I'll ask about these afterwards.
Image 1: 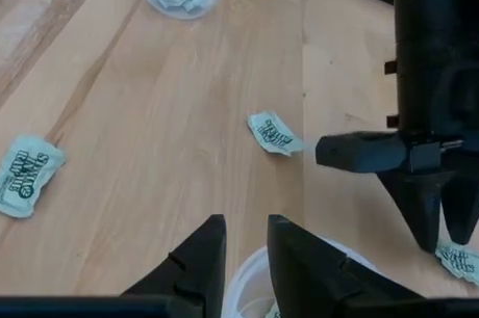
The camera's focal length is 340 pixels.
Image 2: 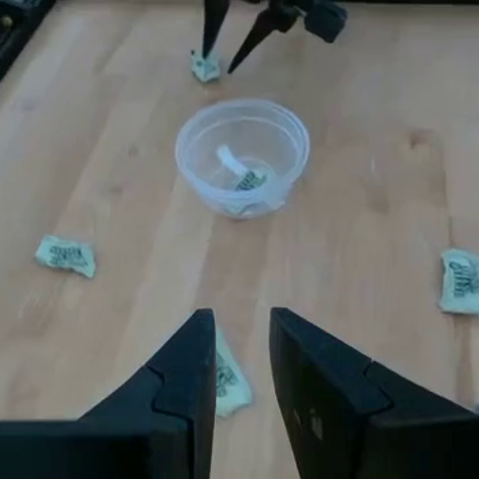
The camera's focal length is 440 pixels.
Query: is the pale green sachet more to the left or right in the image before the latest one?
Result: left
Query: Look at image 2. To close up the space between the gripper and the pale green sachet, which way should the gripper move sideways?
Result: left
